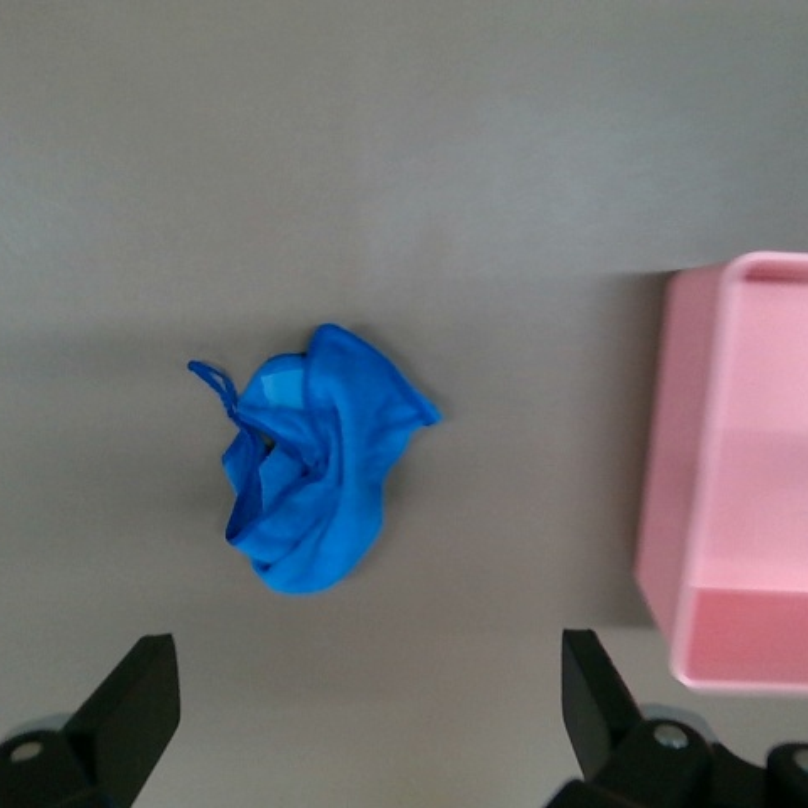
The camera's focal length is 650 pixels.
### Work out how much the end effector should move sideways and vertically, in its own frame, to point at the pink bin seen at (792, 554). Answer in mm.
272 to the right; 73 down

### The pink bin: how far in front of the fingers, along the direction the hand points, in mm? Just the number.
269

